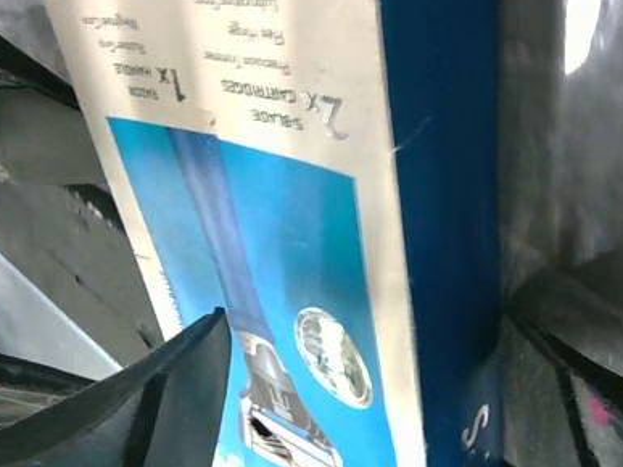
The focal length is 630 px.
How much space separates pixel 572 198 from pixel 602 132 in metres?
0.02

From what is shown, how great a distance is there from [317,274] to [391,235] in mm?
27

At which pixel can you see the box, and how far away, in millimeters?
(277, 173), 129 millimeters

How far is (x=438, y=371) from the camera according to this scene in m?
0.13

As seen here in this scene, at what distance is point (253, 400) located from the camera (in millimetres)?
187

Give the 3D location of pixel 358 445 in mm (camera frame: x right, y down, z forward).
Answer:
(12, 52, 155)

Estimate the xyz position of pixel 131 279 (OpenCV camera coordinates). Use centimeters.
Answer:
(-8.5, 2.2, 30.9)

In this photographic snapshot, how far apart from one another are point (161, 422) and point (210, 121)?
0.07 metres

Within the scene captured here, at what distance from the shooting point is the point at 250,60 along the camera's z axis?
11.9cm

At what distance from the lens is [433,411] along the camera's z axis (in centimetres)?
13.4

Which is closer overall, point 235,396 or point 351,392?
point 351,392

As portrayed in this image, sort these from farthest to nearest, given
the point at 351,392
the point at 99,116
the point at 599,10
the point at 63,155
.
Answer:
the point at 63,155
the point at 99,116
the point at 351,392
the point at 599,10

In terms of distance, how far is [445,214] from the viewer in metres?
0.12

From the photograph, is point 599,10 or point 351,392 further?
point 351,392

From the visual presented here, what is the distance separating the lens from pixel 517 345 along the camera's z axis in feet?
0.41

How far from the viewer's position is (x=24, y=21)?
0.26m

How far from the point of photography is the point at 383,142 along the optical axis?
10.4 centimetres

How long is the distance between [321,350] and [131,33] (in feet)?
0.27
